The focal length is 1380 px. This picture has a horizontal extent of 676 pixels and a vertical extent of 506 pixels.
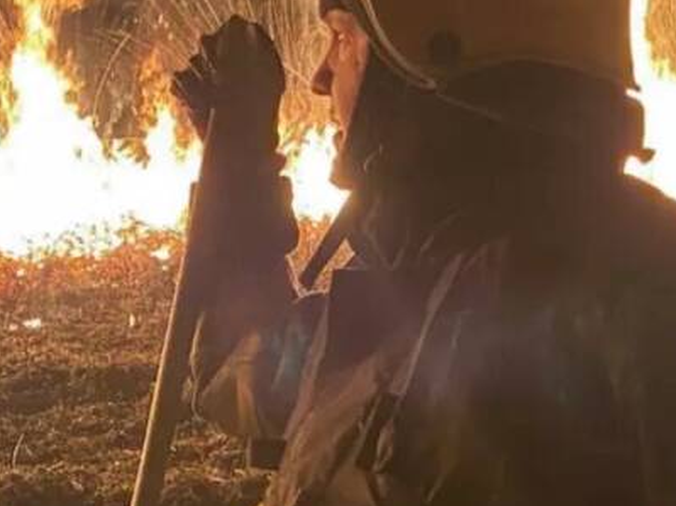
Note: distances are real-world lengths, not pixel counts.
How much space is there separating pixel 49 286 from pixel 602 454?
5730mm

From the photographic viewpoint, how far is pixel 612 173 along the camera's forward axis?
1.44 metres

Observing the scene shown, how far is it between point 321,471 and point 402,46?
19.4 inches

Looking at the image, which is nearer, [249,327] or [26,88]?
[249,327]

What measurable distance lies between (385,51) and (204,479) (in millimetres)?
2812

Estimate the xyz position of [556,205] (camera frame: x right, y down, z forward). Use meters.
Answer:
(0.22, -0.05, 1.41)

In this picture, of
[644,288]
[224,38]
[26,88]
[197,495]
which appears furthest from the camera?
[26,88]

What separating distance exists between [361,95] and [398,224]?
189 millimetres

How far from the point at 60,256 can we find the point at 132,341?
157 centimetres

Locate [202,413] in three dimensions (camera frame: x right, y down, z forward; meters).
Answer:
(-0.20, 0.24, 2.06)

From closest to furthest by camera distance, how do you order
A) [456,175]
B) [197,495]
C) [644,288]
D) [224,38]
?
1. [644,288]
2. [456,175]
3. [224,38]
4. [197,495]

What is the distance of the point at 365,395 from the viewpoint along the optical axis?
149cm

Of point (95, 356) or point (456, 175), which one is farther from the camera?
point (95, 356)

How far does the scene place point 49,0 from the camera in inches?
323

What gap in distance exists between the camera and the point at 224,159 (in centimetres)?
193

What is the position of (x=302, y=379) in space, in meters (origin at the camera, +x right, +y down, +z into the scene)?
(-0.05, 0.17, 1.81)

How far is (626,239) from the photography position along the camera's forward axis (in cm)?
134

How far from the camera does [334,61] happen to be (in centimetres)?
173

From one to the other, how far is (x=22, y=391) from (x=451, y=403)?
160 inches

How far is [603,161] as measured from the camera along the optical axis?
4.79 ft

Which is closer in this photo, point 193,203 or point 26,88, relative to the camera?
point 193,203

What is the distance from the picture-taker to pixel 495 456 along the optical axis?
135 centimetres

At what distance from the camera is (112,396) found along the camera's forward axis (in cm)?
517
